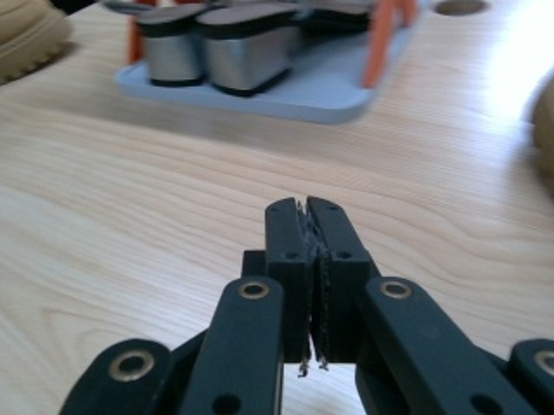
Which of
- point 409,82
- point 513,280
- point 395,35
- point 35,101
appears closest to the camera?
point 513,280

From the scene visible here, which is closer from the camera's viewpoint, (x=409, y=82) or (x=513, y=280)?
(x=513, y=280)

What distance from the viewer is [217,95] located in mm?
293

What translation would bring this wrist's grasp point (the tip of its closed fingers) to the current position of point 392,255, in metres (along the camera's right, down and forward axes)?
(0.048, 0.016, 0.068)

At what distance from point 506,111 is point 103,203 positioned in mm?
265

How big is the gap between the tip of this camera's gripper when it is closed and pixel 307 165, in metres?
0.127

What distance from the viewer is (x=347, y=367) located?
14.7cm

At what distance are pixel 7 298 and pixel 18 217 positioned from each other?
0.226ft

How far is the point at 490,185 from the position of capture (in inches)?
7.91

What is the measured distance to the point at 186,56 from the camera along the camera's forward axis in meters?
0.294

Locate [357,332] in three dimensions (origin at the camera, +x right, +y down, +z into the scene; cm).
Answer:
(1.6, 2.6, 7.7)

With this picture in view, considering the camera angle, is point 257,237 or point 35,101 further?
point 35,101

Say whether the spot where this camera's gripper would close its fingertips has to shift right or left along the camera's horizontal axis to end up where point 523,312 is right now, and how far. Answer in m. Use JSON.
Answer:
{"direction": "right", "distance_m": 0.093}

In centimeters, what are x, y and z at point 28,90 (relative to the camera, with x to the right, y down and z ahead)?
(-26.1, -12.3, 38.6)

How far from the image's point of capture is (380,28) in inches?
10.04

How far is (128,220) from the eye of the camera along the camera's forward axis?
0.734 feet

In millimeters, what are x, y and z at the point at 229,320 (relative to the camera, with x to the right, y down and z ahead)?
(-8, 19, 62)

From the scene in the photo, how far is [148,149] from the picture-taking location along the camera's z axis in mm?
274

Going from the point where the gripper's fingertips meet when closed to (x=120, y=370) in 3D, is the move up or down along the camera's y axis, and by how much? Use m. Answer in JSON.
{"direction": "down", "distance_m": 0.018}

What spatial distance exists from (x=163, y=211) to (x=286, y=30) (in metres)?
0.164

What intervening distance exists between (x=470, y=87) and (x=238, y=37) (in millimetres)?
167

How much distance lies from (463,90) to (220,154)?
17.6 cm

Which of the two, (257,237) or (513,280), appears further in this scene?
(257,237)

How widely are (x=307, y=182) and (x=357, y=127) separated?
6.1cm

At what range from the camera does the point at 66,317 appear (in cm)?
18.1

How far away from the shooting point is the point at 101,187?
25.0cm

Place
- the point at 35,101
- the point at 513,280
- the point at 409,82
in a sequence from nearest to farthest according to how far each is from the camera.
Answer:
the point at 513,280, the point at 409,82, the point at 35,101
